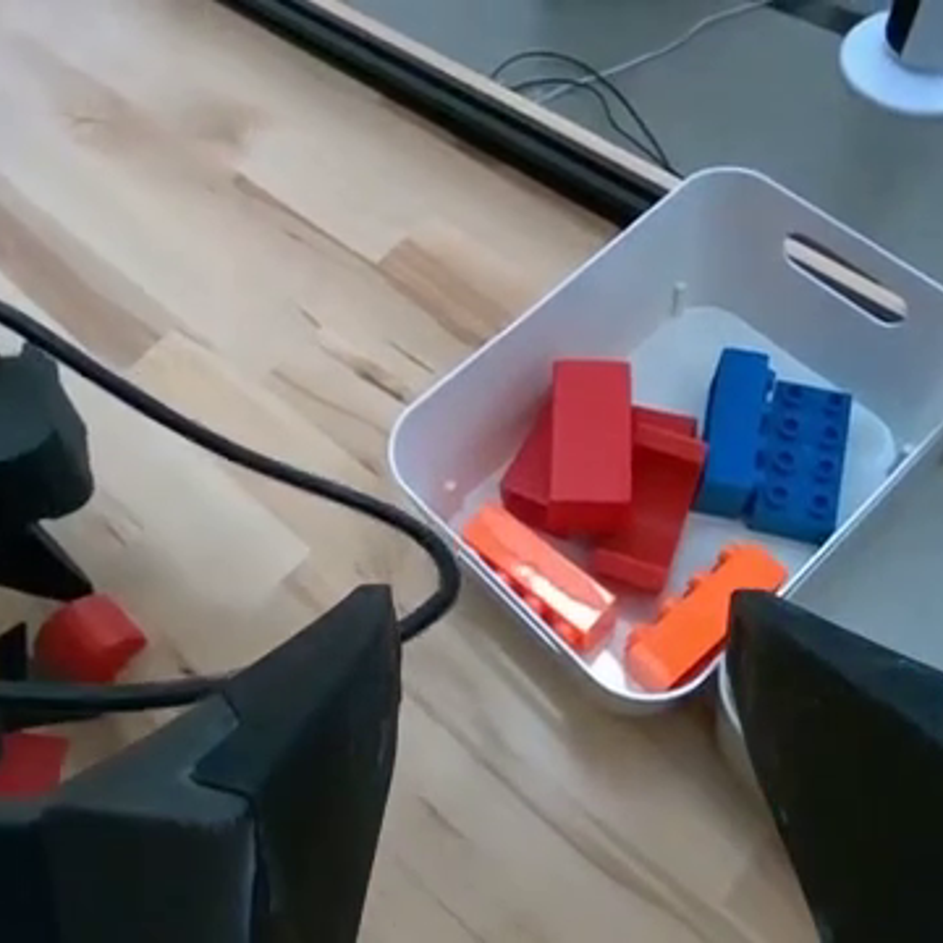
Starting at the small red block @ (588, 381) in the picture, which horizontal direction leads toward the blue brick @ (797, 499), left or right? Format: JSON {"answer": "right"}
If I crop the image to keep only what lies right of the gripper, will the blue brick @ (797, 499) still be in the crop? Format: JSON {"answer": "yes"}
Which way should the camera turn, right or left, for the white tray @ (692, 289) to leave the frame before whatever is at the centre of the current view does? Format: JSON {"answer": "left"}
